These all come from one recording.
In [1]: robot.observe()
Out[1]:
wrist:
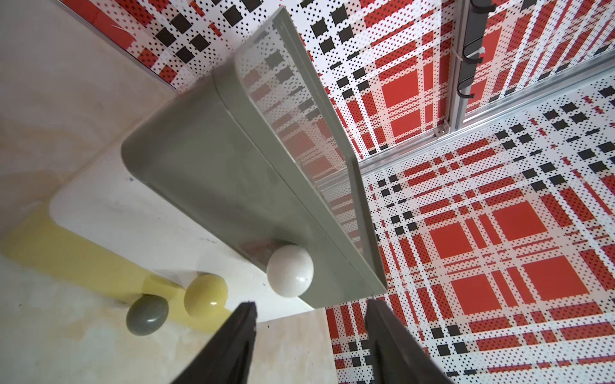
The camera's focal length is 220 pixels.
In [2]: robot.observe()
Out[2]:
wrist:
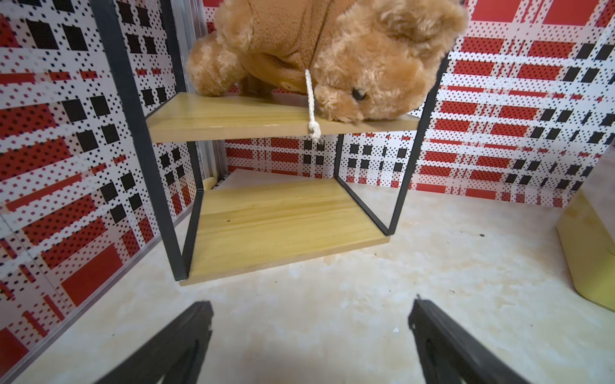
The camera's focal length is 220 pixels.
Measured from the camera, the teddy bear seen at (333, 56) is 19.0 centimeters away.
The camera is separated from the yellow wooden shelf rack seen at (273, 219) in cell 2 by 35.4 centimeters.
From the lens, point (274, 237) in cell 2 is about 32.0 centimeters away.
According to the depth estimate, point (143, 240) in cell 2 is 36.4 centimeters from the camera.
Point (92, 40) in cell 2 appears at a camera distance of 25.6 centimeters.
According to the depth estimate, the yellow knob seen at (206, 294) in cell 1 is 14.9 centimeters from the camera.
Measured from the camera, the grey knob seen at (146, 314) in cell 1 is 17.1 centimeters away.
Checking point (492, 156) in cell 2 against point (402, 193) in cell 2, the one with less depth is point (402, 193) in cell 2.
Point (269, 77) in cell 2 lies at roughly 24.9 centimeters from the camera.
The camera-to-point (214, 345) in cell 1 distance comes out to 6.8 centimeters.
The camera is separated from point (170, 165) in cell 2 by 41.2 centimeters.
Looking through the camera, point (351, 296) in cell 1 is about 18.1 centimeters away.
